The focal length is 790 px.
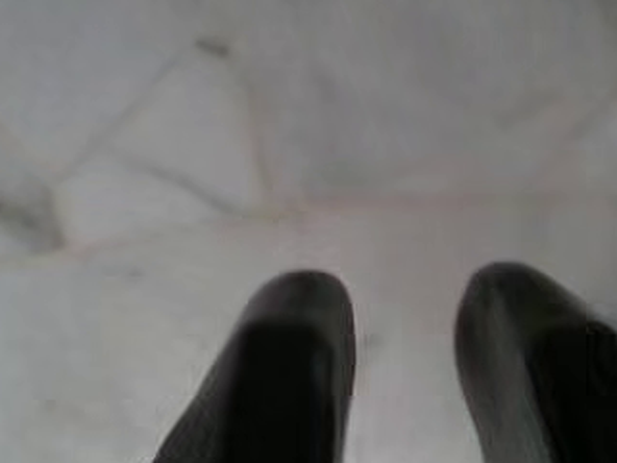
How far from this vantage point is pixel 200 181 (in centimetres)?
74.8

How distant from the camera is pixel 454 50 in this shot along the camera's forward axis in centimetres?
71.3

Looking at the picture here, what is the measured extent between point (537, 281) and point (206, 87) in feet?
2.28

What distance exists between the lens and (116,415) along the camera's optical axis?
29.32 inches

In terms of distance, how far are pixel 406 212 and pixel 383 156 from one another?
0.06m

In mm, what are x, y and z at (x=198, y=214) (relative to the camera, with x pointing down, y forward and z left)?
(-16, 746, 103)

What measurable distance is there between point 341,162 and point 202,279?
17.0cm

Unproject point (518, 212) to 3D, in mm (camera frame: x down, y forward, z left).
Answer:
(-17, 688, -187)

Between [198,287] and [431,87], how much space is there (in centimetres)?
28.5

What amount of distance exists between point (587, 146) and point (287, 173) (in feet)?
0.89

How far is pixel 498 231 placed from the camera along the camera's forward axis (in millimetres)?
689

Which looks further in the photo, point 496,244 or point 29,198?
point 29,198

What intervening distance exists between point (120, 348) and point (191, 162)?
18.9 cm

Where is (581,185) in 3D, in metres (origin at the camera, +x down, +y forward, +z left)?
(-0.041, 0.679, -0.241)

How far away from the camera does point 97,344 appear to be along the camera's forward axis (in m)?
0.75

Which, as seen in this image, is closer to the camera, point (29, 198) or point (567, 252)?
point (567, 252)

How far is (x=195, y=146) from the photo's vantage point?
2.472 ft

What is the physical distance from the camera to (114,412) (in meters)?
0.74

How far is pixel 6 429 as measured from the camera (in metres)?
0.76

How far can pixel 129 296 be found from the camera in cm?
75.1
